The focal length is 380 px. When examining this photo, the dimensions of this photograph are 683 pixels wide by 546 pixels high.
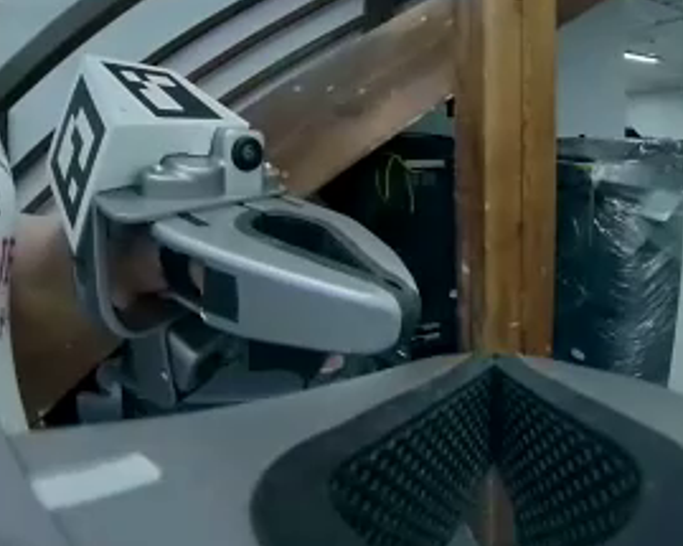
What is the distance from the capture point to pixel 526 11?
532 mm

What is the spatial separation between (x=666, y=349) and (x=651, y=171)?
59.4 cm

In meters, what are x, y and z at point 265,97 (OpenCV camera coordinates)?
(-0.159, -0.314, 0.709)

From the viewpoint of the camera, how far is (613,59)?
80.10 inches

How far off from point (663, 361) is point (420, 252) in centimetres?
89.2

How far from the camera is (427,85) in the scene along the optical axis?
712mm

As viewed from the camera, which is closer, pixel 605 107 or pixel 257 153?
pixel 257 153

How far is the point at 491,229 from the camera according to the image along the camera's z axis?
0.657 m

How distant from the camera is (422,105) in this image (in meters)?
0.725

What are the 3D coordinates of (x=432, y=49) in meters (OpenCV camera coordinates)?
(0.159, -0.452, 0.688)

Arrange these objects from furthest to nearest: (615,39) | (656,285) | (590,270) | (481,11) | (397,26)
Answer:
(615,39) → (590,270) → (656,285) → (397,26) → (481,11)

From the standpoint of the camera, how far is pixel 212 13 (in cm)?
179.4

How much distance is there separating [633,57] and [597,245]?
100.97 inches

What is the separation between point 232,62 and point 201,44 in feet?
0.611

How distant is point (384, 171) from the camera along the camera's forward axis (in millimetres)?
1198

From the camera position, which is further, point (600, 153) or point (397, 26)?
point (600, 153)

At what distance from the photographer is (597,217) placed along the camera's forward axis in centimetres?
94.5

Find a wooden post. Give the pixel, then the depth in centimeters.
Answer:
[509, 11], 53.2 centimeters
